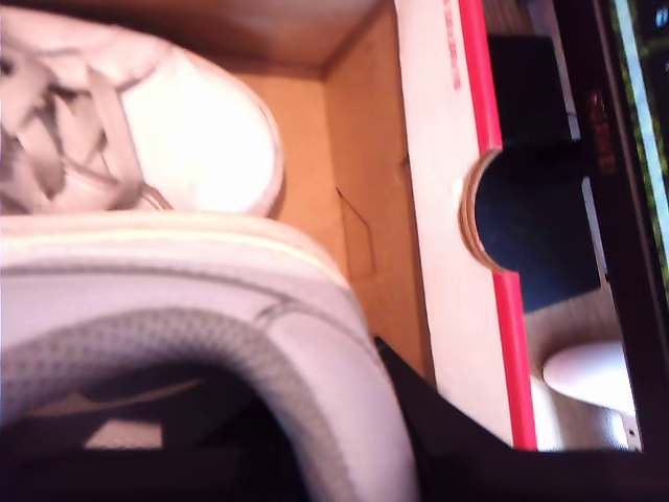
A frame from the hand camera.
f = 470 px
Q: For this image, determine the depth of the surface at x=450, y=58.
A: It's roughly 17.0 cm from the lens.
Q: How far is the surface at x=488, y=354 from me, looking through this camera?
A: 16.2 cm, roughly.
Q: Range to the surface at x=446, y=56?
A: 17.1 cm from the camera.
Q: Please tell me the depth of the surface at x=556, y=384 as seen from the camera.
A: It's about 31.5 cm away.
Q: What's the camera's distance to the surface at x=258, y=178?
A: Looks like 19.0 cm.
